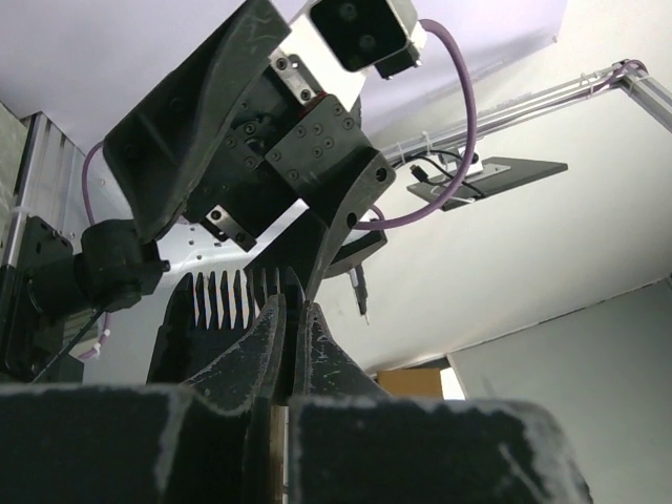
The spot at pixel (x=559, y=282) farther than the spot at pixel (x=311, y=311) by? Around 2.09 meters, I think.
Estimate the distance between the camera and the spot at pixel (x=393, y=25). It's roughly 0.23 meters from the lens.
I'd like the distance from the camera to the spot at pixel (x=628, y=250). I'd estimate 2.14 meters.
